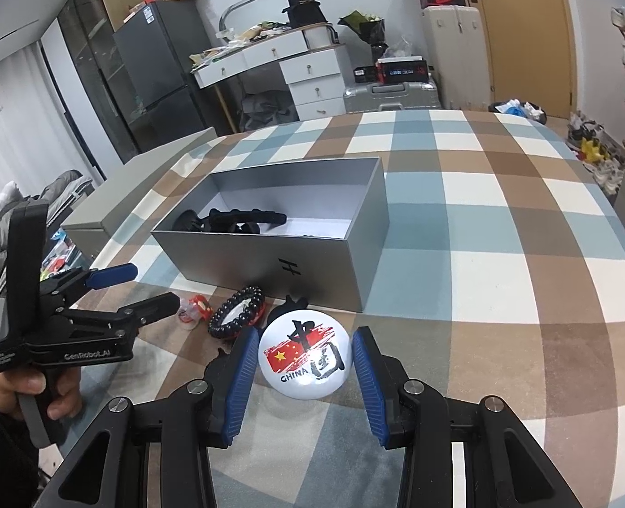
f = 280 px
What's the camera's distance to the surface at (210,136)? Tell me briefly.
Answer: 23.0 in.
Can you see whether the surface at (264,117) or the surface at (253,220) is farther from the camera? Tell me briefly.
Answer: The surface at (264,117), I'd say.
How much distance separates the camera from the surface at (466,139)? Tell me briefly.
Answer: Depth: 12.8 in.
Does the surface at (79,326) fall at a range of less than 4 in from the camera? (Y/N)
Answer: N
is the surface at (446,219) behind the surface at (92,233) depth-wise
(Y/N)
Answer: N
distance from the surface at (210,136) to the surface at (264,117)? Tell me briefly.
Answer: Around 55.4 in, point to point.
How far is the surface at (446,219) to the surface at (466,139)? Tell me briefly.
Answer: approx 7.7 in
